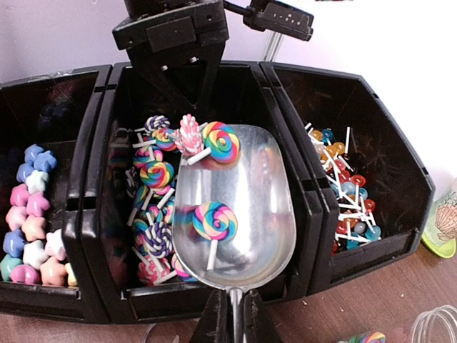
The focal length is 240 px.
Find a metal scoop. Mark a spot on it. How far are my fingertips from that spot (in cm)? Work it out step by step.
Where the fingertips would meet: pixel (236, 299), depth: about 9.2 cm
Metal scoop: pixel (253, 186), depth: about 13.2 cm
Ahead = object depth - fingertip depth = 13.2 - 9.2 = 4.0 cm
Right of the fingertips: about 1.0 cm
Down from the fingertips: about -4.6 cm
Distance = sqrt(ahead^2 + right^2 + down^2) = sqrt(4.0^2 + 1.0^2 + (-4.6)^2) = 6.2 cm
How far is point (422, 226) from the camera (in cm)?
15.7
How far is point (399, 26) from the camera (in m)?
0.38
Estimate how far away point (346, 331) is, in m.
0.20
